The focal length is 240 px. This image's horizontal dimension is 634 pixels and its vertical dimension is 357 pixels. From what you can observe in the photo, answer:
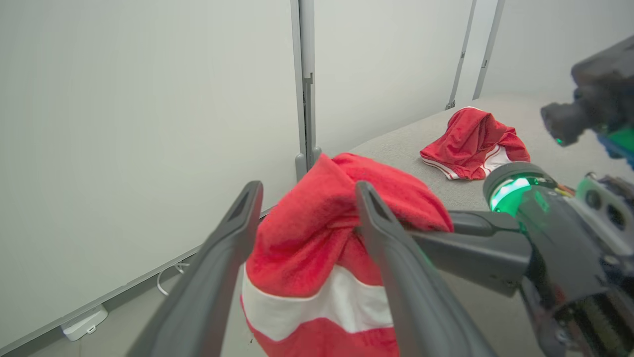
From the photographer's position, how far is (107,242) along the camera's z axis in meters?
0.55

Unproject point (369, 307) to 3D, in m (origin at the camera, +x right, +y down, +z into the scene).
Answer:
(0.028, 0.072, 0.127)

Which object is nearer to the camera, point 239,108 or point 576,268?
point 576,268

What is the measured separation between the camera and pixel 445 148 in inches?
18.00

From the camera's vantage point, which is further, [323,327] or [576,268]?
[323,327]

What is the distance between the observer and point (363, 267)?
0.399 ft

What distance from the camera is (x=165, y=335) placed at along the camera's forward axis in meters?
0.05

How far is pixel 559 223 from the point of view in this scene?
0.313ft

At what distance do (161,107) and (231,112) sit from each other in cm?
16.1

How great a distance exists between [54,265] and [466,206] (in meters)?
0.84

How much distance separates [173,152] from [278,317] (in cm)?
56.4

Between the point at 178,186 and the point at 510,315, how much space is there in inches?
27.81

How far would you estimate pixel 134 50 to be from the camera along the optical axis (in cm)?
45.5

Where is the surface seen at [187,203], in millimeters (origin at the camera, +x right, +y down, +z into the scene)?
(-344, 87, 643)

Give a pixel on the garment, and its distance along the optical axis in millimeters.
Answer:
(317, 258), 124 millimeters

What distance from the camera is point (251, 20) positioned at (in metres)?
0.58

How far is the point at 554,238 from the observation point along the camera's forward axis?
9.5 centimetres

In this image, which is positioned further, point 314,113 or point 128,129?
point 314,113
